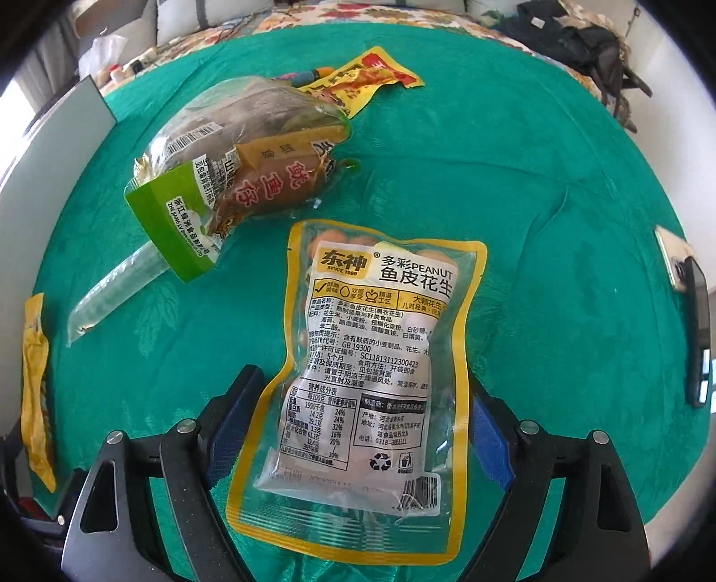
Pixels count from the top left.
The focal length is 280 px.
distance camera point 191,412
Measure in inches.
It's 4.5 inches away.

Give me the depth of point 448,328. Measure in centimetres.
It's 11.3 centimetres away.

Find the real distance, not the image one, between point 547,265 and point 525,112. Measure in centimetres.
Straight line: 19.2 centimetres.

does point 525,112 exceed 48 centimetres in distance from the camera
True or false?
false

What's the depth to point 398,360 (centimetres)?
10.5 centimetres or so.

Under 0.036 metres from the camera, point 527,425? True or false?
false

